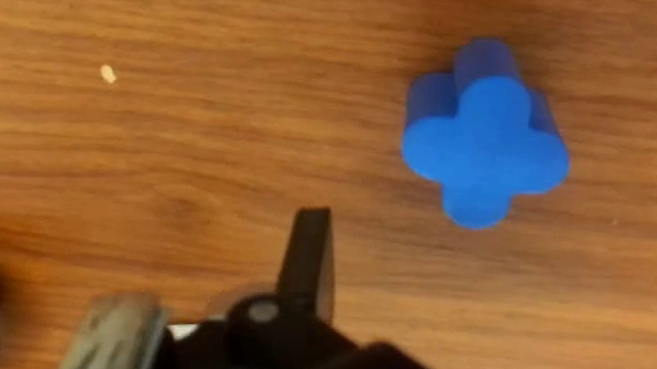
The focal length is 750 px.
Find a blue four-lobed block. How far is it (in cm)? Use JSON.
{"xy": [485, 147], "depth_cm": 19.9}
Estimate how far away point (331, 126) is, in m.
0.238
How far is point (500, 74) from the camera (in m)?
0.193
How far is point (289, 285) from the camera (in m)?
0.126
